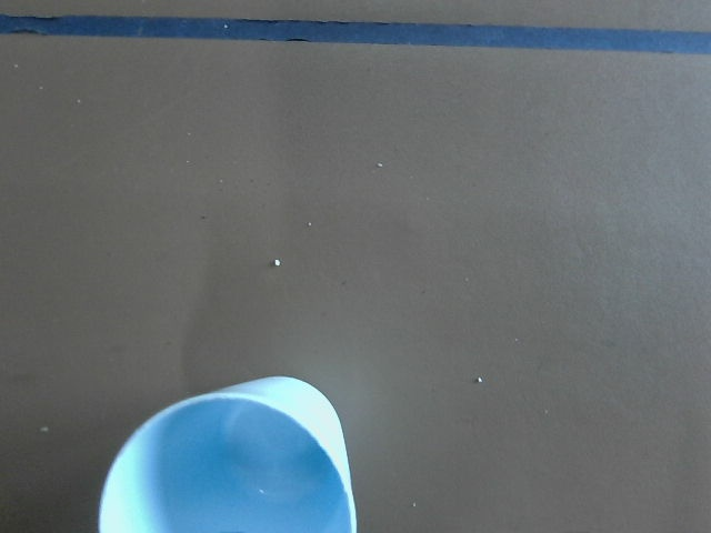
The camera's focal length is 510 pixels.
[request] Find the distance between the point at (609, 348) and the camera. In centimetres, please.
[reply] approx. 23.0 centimetres
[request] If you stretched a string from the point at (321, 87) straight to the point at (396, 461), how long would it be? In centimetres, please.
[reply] approx. 17.6 centimetres
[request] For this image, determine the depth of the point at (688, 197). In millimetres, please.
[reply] approx. 230 millimetres
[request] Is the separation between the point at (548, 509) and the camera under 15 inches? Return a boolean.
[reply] true
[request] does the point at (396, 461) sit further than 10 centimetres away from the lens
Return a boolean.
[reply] true
